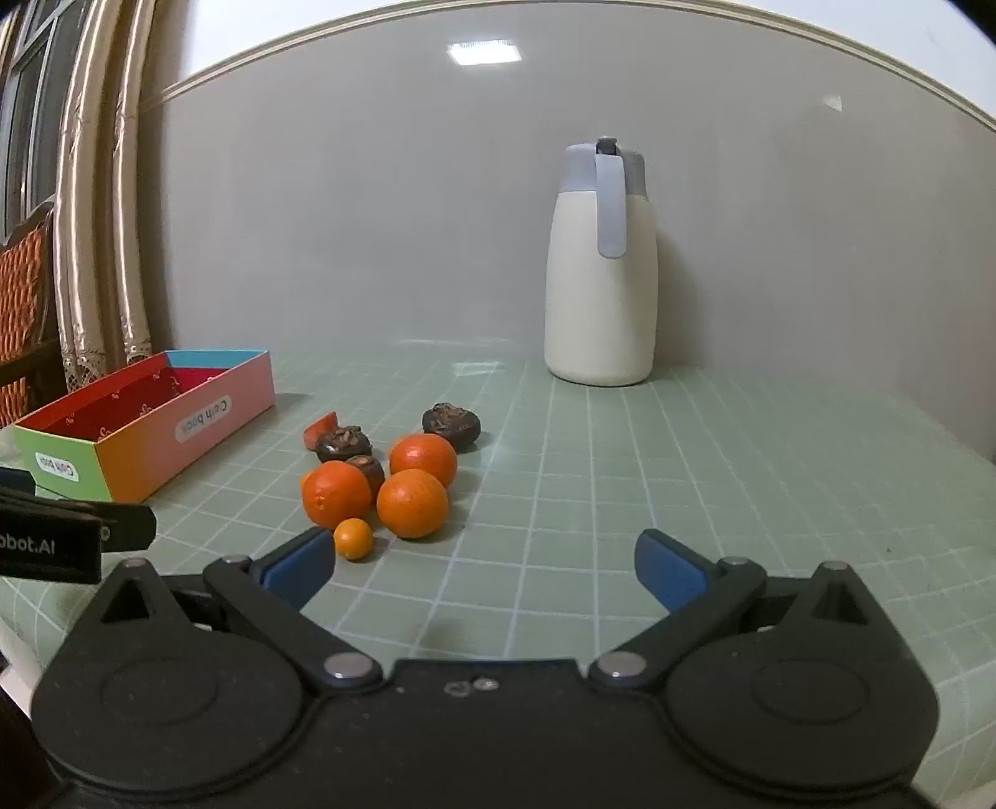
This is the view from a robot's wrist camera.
If the photo were rotated 180 degrees, which side of the grey handle near (610,175) would the small orange fruit near (354,537) be on, left or right? Answer: Right.
Suppose the camera faces due south. Is the large orange near (413,504) on the west or east side of the grey handle near (610,175)? Answer: East.
Using a depth slice that isolates whichever of the large orange near (413,504) and the grey handle near (610,175) is nearer, would the slice contain the grey handle near (610,175)? Answer: No.
